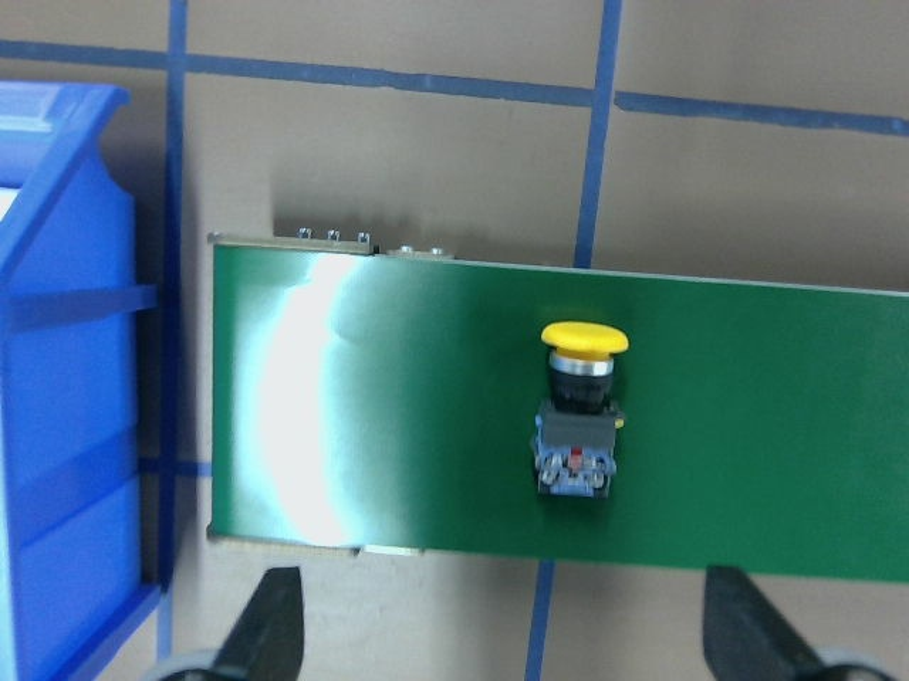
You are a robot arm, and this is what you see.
Query: Hey, is the hand aimed at the yellow-capped button at (591, 341) to within about 4 centimetres? Yes or no?
Result: no
Query: In the approach direction, what's the distance between the fingertips and the yellow-capped button at (591, 341) in centimeters? Answer in a sentence.
Result: Along where the gripper points, the separation between its tips and the yellow-capped button at (591, 341) is 15.4 centimetres.
